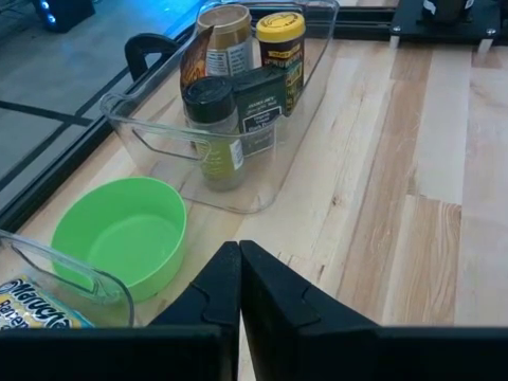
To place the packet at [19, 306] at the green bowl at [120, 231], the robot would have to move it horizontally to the right in the image.
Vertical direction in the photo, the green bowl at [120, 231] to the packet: down.
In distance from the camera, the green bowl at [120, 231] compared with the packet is farther.
